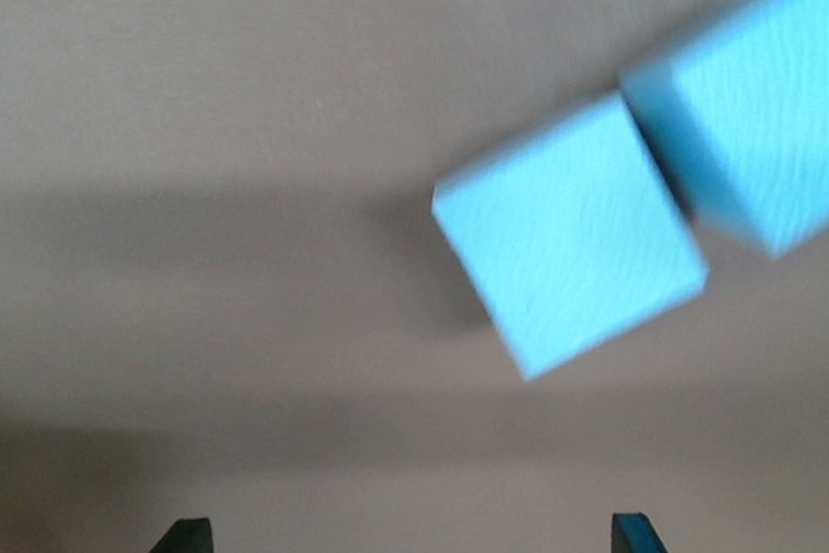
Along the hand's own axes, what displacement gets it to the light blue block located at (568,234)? 0.042 m right, 0.069 m up and 0.034 m forward
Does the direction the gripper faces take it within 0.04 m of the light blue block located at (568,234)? Nope
